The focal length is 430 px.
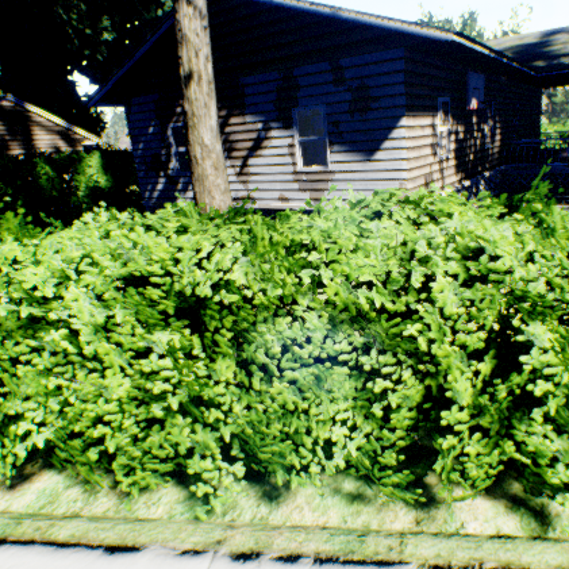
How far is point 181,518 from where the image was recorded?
361 cm

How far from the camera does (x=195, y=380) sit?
309cm

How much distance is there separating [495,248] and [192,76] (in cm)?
735

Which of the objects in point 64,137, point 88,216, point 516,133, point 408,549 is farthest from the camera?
point 64,137

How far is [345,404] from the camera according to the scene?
3.06 m

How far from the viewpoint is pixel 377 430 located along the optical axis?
3.13m

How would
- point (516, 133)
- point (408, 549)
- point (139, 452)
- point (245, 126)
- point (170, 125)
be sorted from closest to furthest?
point (408, 549) → point (139, 452) → point (245, 126) → point (170, 125) → point (516, 133)

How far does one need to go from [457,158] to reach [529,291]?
11.3 meters

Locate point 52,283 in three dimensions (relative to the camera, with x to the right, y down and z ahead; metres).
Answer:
(-1.60, -0.02, 3.25)

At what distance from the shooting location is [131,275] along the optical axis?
329 cm

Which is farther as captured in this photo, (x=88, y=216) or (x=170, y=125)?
(x=170, y=125)

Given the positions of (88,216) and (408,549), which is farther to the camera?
(88,216)

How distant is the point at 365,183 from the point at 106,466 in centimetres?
823

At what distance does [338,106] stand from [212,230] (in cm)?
779

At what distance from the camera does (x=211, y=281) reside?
2962 mm

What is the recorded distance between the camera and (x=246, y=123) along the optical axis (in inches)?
478

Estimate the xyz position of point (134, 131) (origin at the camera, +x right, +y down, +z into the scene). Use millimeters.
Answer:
(-4998, -5218, 15274)

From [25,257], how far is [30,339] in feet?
2.10

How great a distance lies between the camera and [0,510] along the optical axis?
13.2 feet

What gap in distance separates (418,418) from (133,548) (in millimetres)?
2249

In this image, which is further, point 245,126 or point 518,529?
point 245,126

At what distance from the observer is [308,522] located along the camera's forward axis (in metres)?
3.36

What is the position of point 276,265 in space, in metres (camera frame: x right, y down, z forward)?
(-0.04, -0.14, 3.02)
